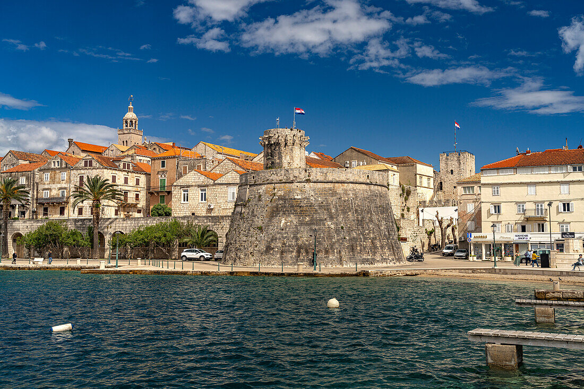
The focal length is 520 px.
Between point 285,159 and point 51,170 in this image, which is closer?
point 285,159

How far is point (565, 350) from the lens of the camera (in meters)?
16.4

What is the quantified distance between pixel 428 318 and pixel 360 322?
3.02 metres

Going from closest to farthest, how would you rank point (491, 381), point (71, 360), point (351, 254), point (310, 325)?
point (491, 381) → point (71, 360) → point (310, 325) → point (351, 254)

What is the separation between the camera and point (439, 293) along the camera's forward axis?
28.7 m

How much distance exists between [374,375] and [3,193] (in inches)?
2292

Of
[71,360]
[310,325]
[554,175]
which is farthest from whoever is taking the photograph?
[554,175]

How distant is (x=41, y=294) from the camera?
1160 inches

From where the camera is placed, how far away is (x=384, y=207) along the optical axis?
146ft

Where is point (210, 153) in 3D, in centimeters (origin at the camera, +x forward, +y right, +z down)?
(7500, -1183, -593)

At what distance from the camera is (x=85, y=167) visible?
2653 inches

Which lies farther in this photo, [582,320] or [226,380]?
[582,320]

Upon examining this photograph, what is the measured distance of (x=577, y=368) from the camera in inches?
562

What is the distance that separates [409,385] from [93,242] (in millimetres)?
51527

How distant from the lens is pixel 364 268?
1529 inches

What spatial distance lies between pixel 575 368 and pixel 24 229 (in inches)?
2432

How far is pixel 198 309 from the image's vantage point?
24.0 m

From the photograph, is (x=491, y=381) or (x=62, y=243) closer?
(x=491, y=381)

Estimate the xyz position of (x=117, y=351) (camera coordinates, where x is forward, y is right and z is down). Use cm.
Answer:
(1656, -561, 502)

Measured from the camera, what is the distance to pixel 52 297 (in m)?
28.2

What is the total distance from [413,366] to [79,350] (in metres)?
10.5

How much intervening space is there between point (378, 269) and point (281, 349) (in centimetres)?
2224

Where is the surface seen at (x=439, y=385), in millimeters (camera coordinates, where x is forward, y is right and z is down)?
(12961, 3695, 4793)
